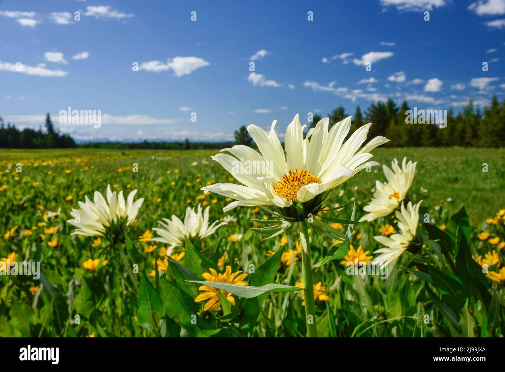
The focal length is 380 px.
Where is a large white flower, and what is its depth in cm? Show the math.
Location: (294, 164)
Endpoints: (202, 188), (388, 140)
Apparent size = √((388 − 202)² + (188 − 140)²) = 192 px
Physical size ≈ 11.0 cm
Depth = focal length × physical size / apparent size = 380 × 11.0 / 192 = 21.8 cm
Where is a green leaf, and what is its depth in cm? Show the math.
Location: (249, 289)
Endpoints: (187, 280), (302, 289)
Apparent size = √((302 − 187)² + (289 − 280)²) = 115 px
Physical size ≈ 5.5 cm
Depth = focal length × physical size / apparent size = 380 × 5.5 / 115 = 18.2 cm
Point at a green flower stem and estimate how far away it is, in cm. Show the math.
Location: (307, 280)
Endpoints: (303, 220), (311, 336)
Apparent size = √((311 − 303)² + (336 − 220)²) = 116 px
Physical size ≈ 6.2 cm
Depth = focal length × physical size / apparent size = 380 × 6.2 / 116 = 20.3 cm
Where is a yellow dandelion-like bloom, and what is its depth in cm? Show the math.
Location: (215, 291)
Endpoints: (195, 301), (241, 271)
Apparent size = √((241 − 195)² + (301 − 271)²) = 55 px
Physical size ≈ 3.5 cm
Depth = focal length × physical size / apparent size = 380 × 3.5 / 55 = 24.2 cm
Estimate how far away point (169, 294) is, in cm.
24.6
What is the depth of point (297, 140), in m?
0.223
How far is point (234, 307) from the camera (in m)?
0.237
